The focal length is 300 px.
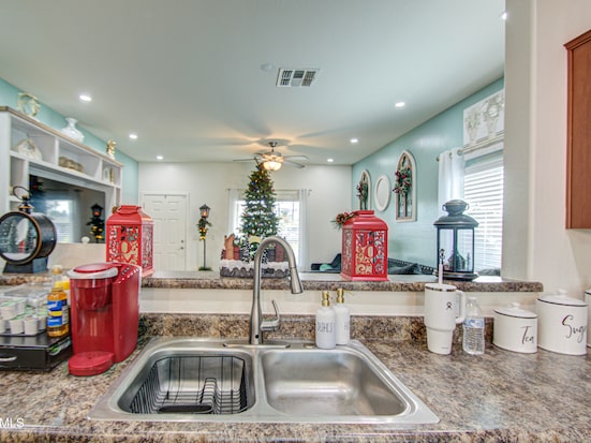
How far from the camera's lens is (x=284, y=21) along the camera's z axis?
2.01 m

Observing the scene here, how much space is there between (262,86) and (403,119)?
6.03ft

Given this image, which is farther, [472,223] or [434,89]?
[434,89]

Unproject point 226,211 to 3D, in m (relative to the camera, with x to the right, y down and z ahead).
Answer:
(-1.44, -0.20, 6.37)

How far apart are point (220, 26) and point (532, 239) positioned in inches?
85.7

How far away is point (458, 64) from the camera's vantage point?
2486 mm

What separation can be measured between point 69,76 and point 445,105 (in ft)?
12.2

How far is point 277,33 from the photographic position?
2.14 m

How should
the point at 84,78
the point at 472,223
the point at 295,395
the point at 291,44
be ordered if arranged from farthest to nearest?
the point at 84,78, the point at 291,44, the point at 472,223, the point at 295,395

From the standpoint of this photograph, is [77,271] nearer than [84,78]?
Yes

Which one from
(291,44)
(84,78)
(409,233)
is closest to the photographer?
(291,44)

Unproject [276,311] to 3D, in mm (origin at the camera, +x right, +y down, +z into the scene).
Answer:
(-69, 318, 1073)

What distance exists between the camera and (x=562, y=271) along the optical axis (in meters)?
1.21

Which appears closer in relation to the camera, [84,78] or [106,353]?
[106,353]

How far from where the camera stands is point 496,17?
1931 mm

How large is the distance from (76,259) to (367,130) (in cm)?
369

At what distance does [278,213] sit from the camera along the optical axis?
6.36 metres

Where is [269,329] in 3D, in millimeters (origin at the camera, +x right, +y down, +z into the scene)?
(-92, 386, 1084)

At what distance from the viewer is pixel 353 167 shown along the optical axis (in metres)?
6.51

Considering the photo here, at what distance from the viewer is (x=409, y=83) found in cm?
281

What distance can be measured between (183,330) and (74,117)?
12.8ft

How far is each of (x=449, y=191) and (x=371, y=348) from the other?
101 inches

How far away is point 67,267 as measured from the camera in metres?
1.37
